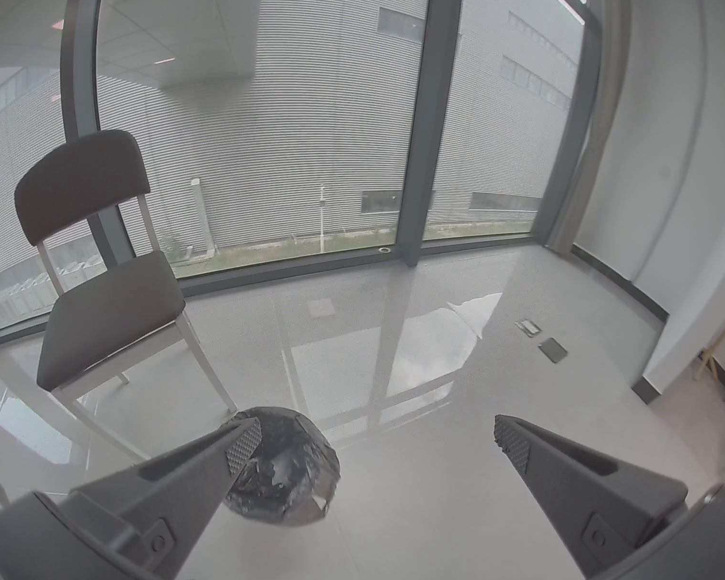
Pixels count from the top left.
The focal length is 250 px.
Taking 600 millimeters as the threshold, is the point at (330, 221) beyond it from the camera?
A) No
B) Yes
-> B)
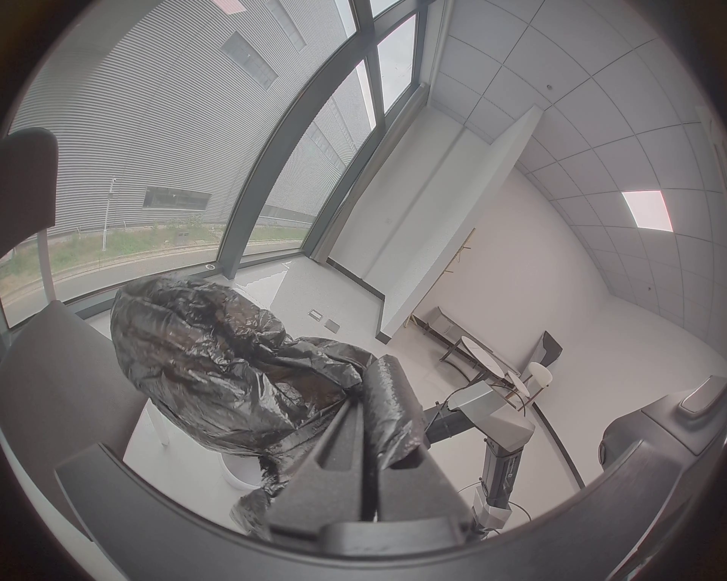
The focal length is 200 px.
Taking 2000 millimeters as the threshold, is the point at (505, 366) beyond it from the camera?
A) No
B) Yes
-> B)
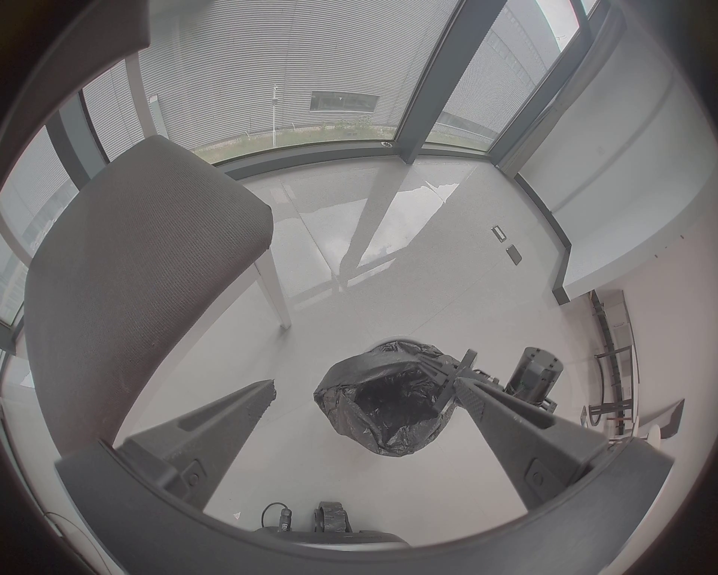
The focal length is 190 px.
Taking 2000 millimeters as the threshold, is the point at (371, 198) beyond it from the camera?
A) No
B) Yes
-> A)
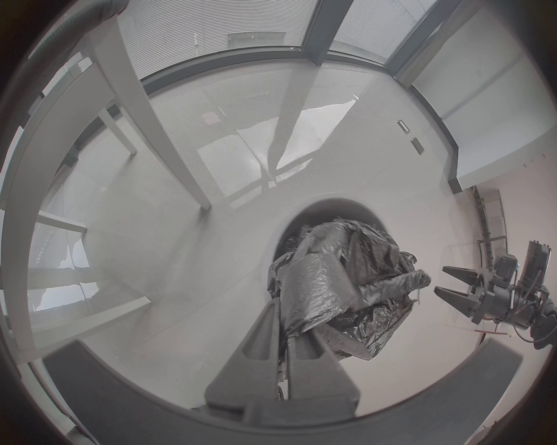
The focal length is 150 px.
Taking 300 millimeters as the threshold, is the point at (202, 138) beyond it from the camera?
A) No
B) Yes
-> B)
